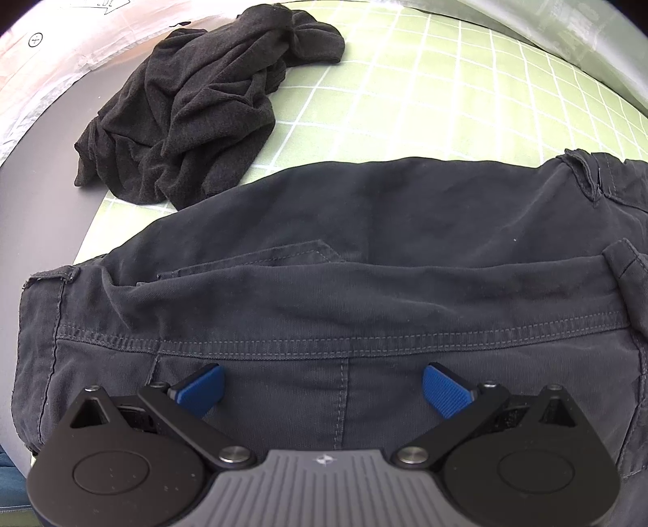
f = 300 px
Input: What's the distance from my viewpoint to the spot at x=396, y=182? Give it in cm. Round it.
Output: The camera is 17 centimetres from the spot at x=396, y=182.
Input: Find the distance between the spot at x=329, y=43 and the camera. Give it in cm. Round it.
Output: I'd say 22 centimetres.
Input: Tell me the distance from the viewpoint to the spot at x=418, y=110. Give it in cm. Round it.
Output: About 20 centimetres.
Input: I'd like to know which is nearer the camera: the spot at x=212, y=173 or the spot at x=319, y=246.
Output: It's the spot at x=319, y=246.
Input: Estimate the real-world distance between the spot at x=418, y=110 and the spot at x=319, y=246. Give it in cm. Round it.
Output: 15 centimetres
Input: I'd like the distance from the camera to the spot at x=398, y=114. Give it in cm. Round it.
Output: Somewhere near 20 centimetres.
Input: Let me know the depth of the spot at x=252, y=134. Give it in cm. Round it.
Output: Maybe 20 centimetres.
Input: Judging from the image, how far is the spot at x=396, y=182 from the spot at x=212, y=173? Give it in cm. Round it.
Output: I get 13 centimetres.
